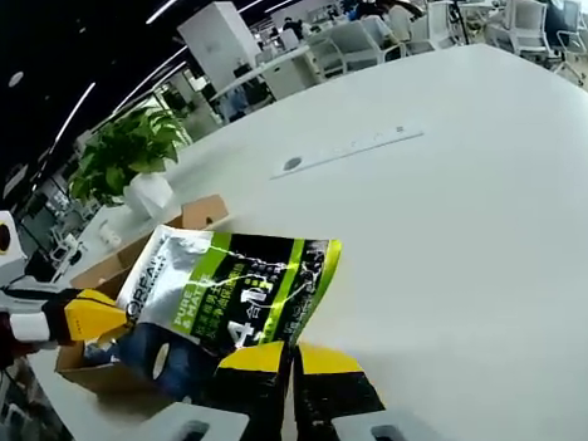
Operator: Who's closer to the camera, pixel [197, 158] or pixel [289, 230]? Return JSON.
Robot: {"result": "pixel [289, 230]"}
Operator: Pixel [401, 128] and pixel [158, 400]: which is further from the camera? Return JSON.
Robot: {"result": "pixel [401, 128]"}
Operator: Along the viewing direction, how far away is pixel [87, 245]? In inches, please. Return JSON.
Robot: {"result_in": 35.9}
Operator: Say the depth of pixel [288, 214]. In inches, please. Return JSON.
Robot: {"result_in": 15.3}
